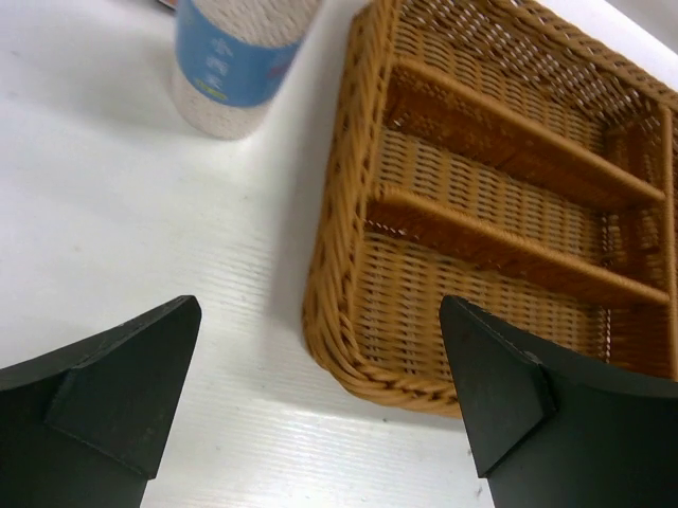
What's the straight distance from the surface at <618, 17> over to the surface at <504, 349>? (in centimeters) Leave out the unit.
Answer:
54.7
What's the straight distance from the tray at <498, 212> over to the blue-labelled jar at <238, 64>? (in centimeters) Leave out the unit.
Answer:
22.5
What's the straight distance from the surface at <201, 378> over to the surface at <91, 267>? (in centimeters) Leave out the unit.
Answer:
8.2
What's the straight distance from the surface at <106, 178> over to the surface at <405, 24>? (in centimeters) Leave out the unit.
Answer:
24.1
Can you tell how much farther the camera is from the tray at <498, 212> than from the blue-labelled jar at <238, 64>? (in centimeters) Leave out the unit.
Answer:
13.5
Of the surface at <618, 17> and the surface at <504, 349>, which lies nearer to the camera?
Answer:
surface at <504, 349>
